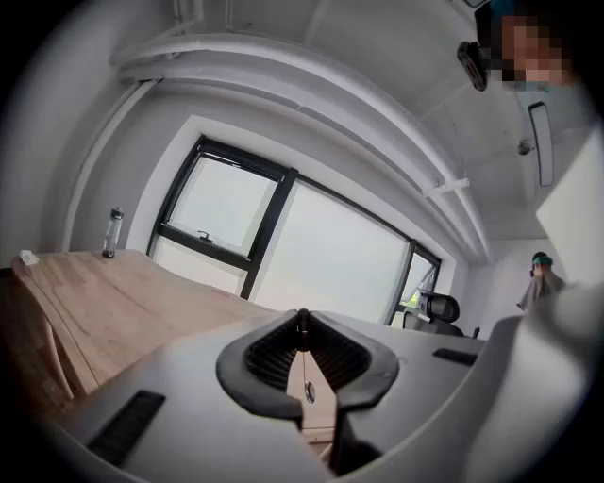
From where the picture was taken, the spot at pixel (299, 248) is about 50.5 in away.
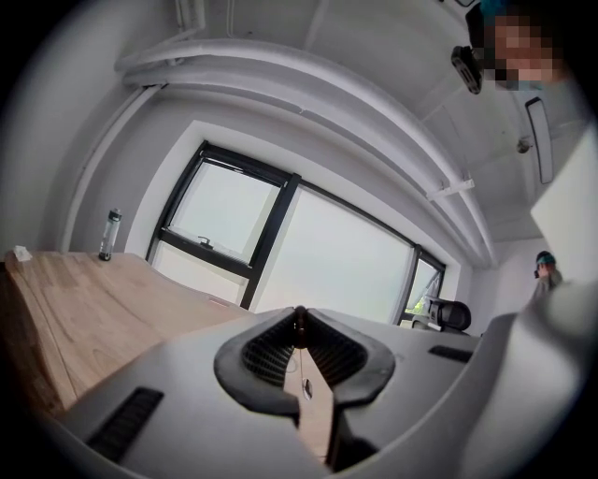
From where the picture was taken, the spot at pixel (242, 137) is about 35.1 in away.
